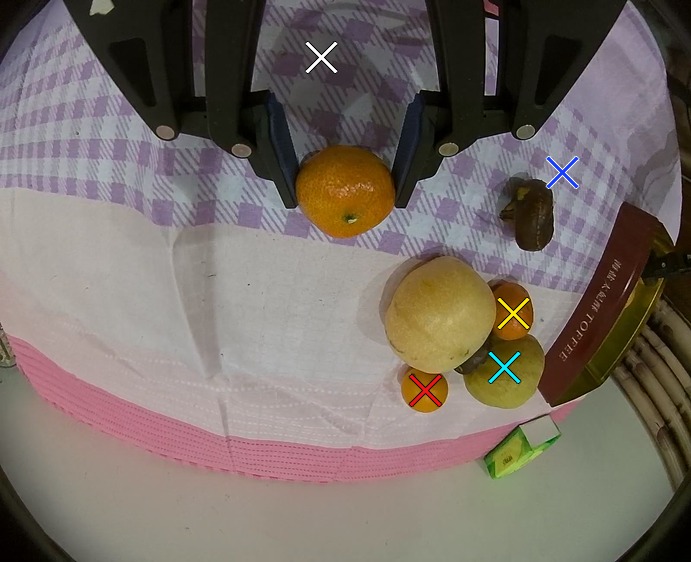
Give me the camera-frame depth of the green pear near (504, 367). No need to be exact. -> 6 inches
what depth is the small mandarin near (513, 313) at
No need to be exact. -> 6 inches
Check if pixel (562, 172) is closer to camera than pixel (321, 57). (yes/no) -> no
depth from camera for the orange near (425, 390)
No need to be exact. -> 7 inches
